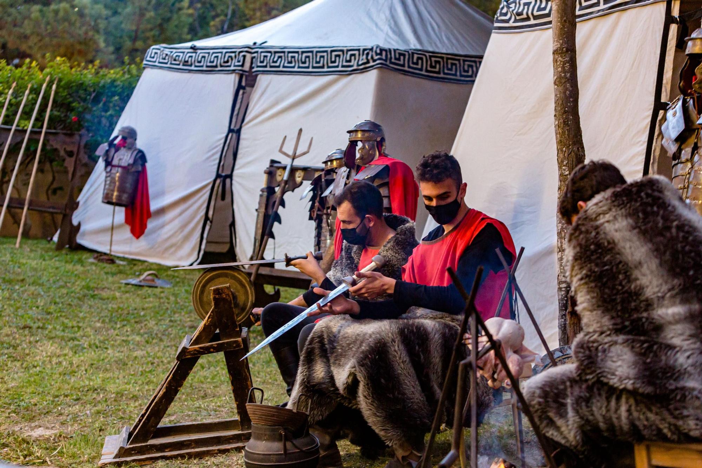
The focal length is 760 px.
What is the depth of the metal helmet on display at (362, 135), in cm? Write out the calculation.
Opposite edges: (354, 125), (354, 168)
Actual size ≈ 27.6 cm
Size in the image = 168 - 125 = 43 px
Depth = focal length * actual size / size in the image = 760 * 27.6 / 43 = 487.8 cm
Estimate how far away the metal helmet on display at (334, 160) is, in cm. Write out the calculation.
Opposite edges: (322, 162), (343, 162)
Actual size ≈ 15.1 cm
Size in the image = 343 - 322 = 21 px
Depth = focal length * actual size / size in the image = 760 * 15.1 / 21 = 546.5 cm
